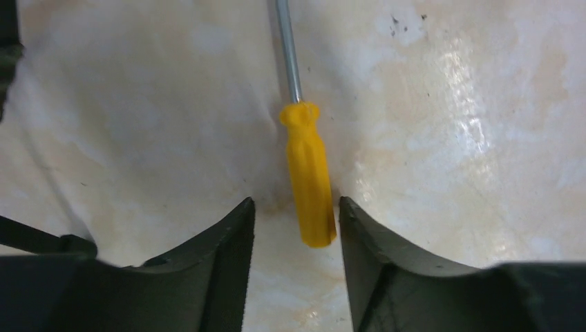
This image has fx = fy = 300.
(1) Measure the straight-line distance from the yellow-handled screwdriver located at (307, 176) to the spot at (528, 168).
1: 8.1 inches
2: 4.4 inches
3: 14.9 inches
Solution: 2
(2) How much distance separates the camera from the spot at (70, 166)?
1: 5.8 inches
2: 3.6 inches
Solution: 1
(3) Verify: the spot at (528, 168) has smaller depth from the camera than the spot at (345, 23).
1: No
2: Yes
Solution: 1
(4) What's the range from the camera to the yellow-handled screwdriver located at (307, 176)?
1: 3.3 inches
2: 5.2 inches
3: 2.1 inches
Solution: 2
